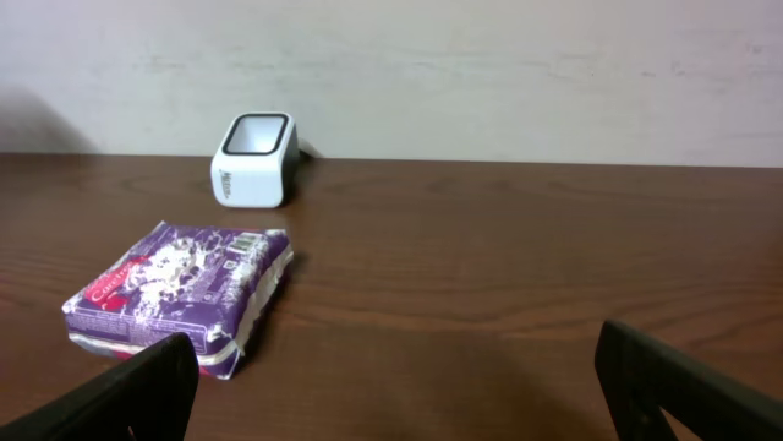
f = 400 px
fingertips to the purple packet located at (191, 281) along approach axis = 7in.
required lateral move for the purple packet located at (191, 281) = Left.
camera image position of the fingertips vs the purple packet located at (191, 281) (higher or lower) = Lower.
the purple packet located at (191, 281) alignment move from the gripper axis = 6in left, then 3in down.
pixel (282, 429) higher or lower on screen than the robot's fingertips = Lower.
